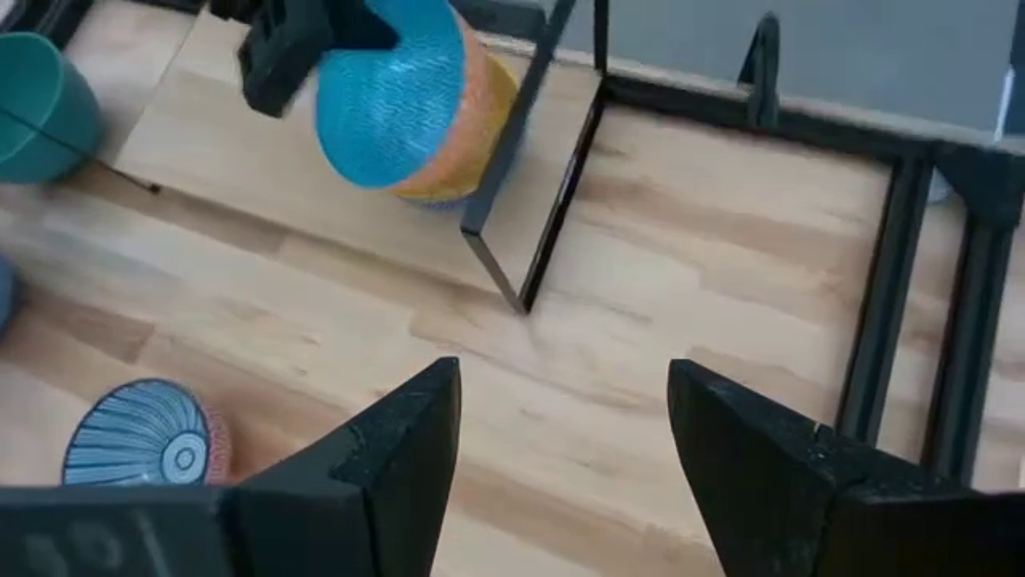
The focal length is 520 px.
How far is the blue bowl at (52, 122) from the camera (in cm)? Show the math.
Real span ≈ 13.2 cm
Edge pixels: (51, 44), (51, 180)
Apparent span = 180 - 44 = 136 px
Depth = focal length * real span / apparent span = 520 * 13.2 / 136 = 50.5 cm
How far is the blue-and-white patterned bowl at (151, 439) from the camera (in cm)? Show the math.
Real span ≈ 12.0 cm
Edge pixels: (76, 431), (226, 431)
Apparent span = 226 - 76 = 150 px
Depth = focal length * real span / apparent span = 520 * 12.0 / 150 = 41.6 cm
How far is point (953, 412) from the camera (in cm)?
32.9
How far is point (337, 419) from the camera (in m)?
0.42
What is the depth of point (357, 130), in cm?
32.1
